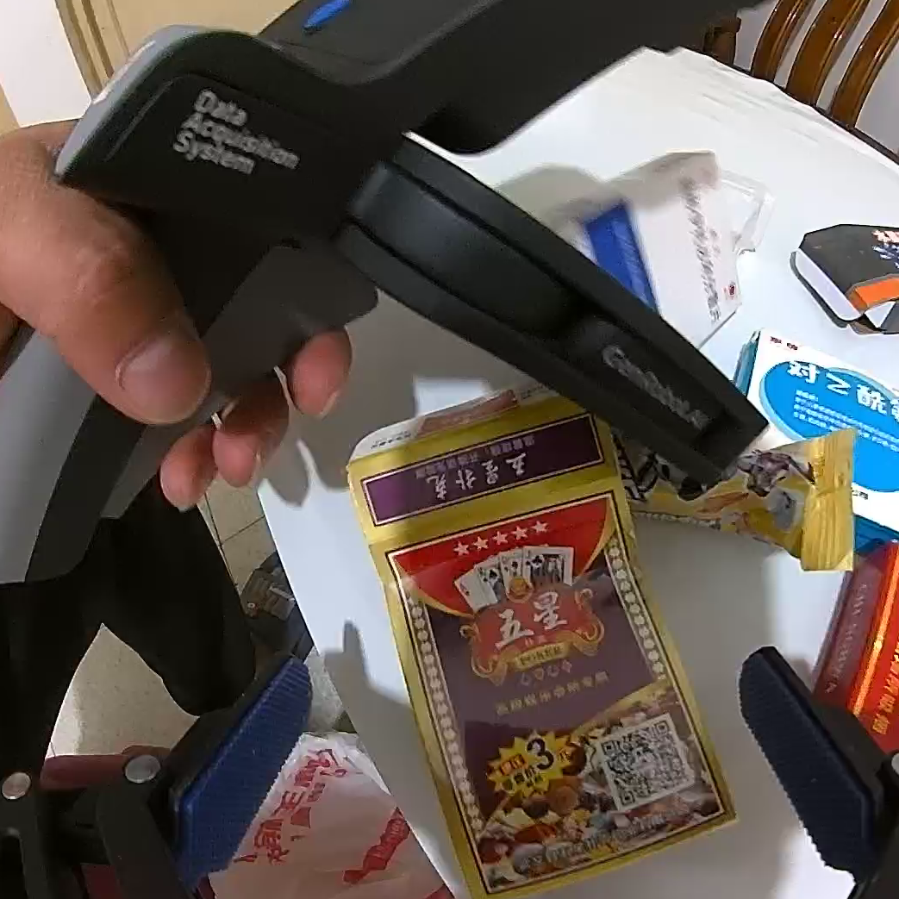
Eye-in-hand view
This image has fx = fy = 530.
### If the arm must approach the gold card packet @ (554, 708) from the side without crossing over the yellow wrapper @ (789, 497) in the image, should it come from the left or right?
left

### To reach the yellow wrapper @ (789, 497) starting at the gold card packet @ (554, 708), which would be the wrong way to move in the image, right or left?
left

